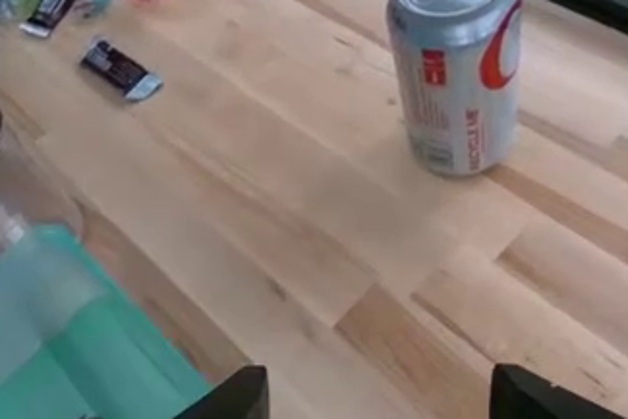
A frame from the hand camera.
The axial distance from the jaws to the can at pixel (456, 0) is 8.6 in.
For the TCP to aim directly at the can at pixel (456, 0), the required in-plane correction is 1.9 in to the right and 3.0 in up.
